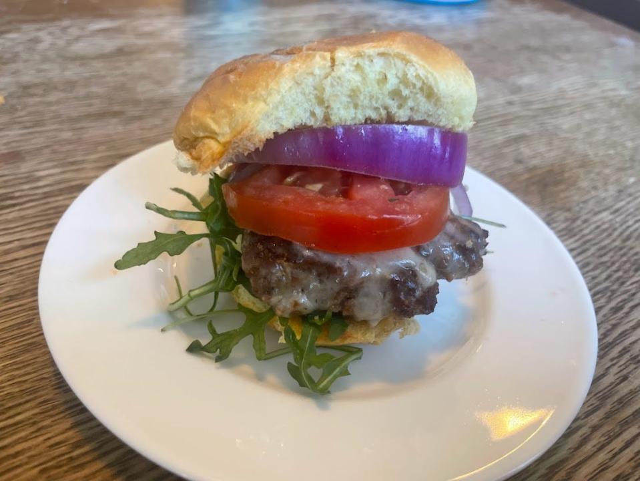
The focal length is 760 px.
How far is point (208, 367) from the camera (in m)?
0.254
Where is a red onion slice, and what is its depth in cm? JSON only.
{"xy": [372, 151], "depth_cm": 26.1}
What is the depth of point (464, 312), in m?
0.302
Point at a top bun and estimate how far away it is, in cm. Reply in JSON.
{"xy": [323, 93], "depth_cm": 25.0}
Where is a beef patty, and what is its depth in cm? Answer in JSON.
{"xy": [360, 273], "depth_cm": 26.5}
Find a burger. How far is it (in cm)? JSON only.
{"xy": [327, 194], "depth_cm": 26.6}
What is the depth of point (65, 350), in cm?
24.3
